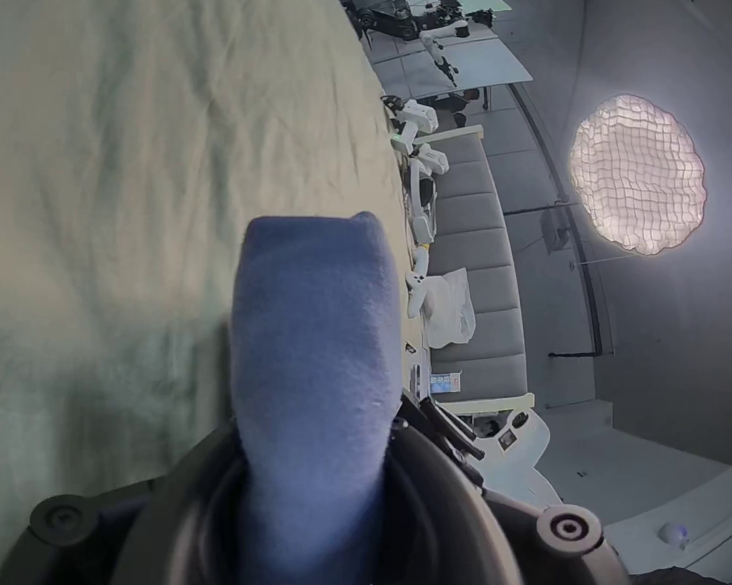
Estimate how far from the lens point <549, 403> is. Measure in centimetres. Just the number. 402
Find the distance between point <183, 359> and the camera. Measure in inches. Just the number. 6
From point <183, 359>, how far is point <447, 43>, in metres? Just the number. 3.95
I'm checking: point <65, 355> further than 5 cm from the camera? yes
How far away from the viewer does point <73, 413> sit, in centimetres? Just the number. 8
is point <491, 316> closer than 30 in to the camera no
